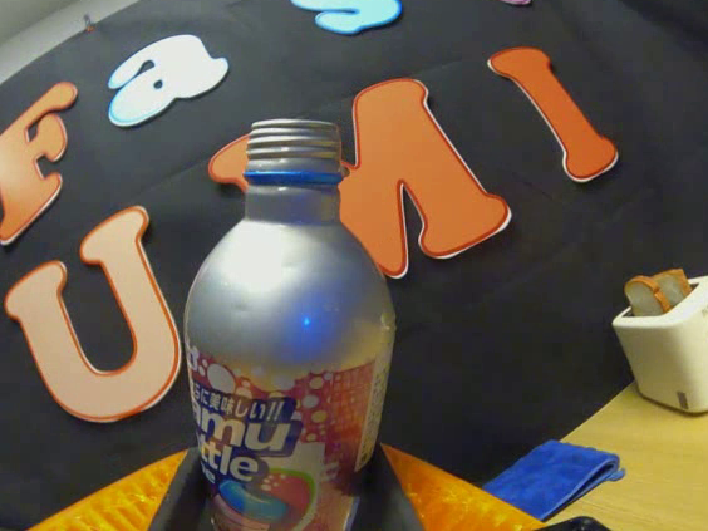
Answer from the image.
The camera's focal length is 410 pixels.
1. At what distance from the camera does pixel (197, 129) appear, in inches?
About 22.5 in.
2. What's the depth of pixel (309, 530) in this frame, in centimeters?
I'd estimate 10.6 cm.
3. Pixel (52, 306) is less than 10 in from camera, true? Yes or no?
No
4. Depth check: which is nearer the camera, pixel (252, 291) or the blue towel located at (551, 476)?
Pixel (252, 291) is closer.
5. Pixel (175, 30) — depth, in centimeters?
Its depth is about 71.0 cm.
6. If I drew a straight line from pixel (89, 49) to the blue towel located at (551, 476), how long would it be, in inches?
52.9 in or so.
